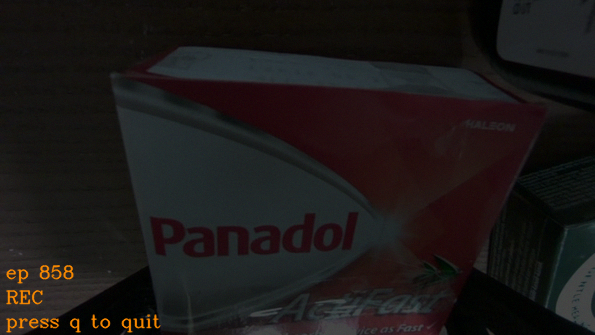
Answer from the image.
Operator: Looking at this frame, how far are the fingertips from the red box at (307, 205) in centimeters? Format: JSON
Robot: {"estimate_cm": 4.8}
